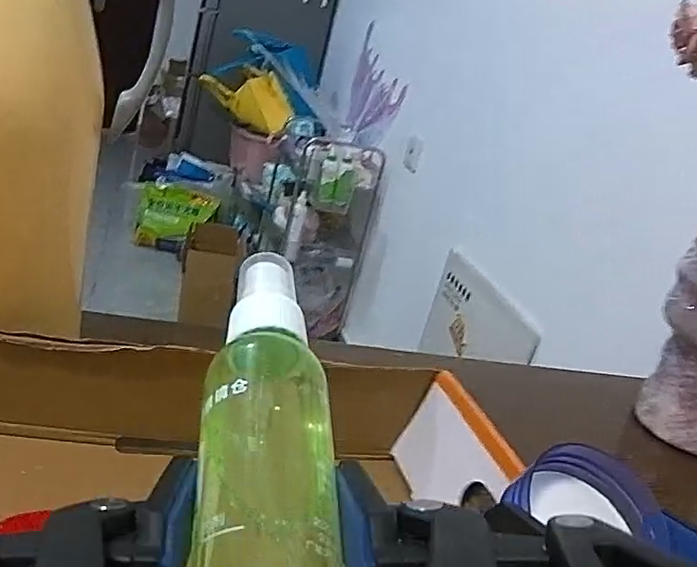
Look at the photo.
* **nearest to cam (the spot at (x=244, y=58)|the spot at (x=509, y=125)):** spot at (x=509, y=125)
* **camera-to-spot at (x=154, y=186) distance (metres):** 2.68
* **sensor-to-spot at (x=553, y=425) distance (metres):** 0.56
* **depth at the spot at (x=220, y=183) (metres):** 2.73
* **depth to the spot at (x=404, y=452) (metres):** 0.43
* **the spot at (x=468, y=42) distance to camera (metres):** 1.66
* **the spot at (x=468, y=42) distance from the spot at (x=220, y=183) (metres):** 1.37
